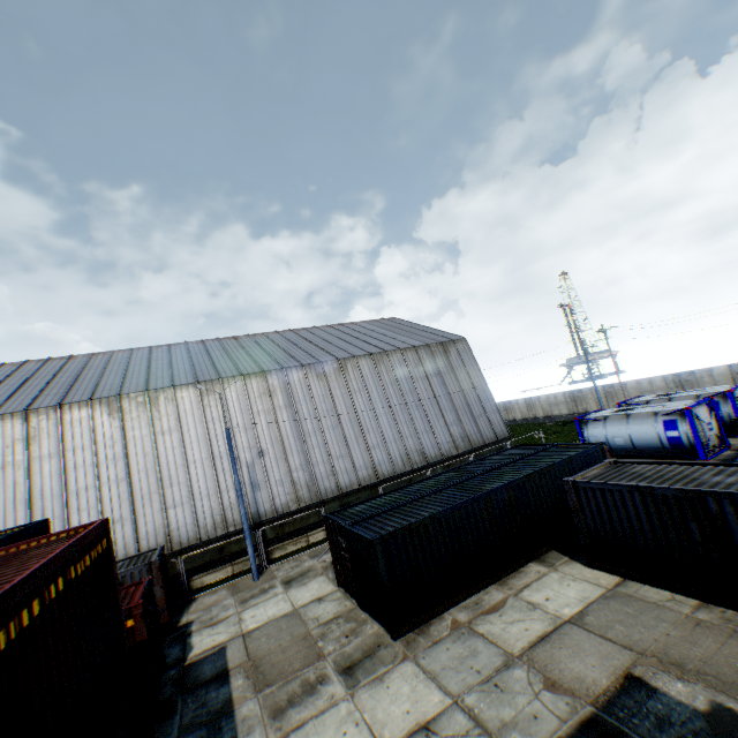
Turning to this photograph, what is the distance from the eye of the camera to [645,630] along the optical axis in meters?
9.25

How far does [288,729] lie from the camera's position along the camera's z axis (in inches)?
349

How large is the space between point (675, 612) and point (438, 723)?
22.2 ft

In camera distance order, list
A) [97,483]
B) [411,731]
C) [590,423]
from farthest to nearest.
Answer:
[590,423]
[97,483]
[411,731]

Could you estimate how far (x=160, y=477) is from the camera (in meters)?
21.4

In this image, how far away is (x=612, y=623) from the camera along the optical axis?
32.0ft

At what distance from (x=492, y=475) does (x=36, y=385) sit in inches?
1130

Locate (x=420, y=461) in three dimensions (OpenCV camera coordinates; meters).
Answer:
(3.84, 6.95, 27.64)

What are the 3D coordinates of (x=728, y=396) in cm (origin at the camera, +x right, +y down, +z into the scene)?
(2202, 166, 2262)

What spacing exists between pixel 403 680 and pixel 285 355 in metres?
23.7

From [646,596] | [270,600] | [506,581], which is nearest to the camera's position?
[646,596]

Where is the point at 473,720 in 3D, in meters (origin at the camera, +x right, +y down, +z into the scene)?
(2.24, 7.53, 7.92)

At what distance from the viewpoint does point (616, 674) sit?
26.9 feet

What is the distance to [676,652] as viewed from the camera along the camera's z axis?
8.38m

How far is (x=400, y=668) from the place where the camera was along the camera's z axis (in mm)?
9992

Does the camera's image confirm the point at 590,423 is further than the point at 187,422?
Yes

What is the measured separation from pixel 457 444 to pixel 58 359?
33.3m

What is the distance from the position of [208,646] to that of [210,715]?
396 cm

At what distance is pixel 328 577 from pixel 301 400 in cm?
1227

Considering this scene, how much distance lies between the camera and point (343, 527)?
13.9 metres

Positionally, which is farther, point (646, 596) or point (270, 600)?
point (270, 600)

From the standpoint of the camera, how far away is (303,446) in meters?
25.0

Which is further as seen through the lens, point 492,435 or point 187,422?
point 492,435
